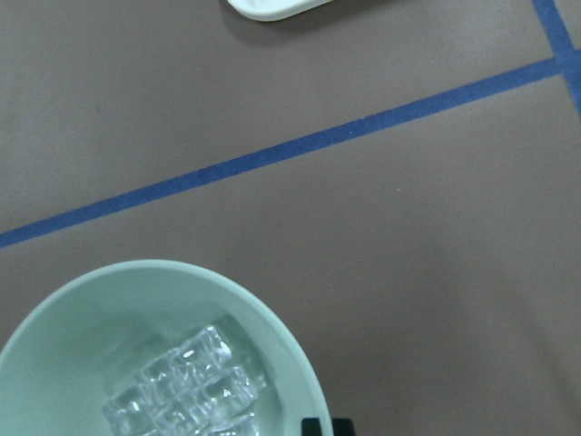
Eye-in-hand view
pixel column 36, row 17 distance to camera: 300 millimeters
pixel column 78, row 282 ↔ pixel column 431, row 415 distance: 177 millimeters
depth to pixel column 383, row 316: 216 millimeters
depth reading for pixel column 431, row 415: 205 millimeters
